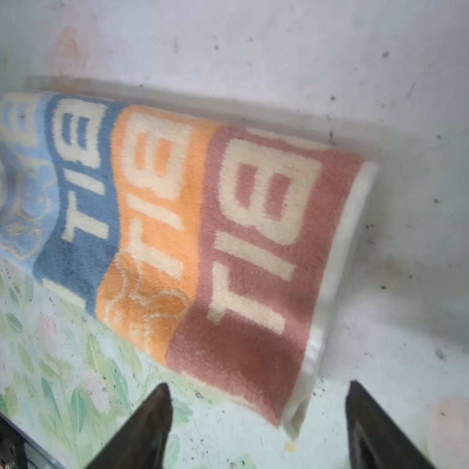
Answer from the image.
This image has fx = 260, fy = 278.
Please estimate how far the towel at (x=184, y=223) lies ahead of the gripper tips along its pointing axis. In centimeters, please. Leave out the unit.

6.2

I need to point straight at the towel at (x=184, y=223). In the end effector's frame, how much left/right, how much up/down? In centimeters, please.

left: 3.5, up: 3.7

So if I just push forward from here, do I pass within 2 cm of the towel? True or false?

false

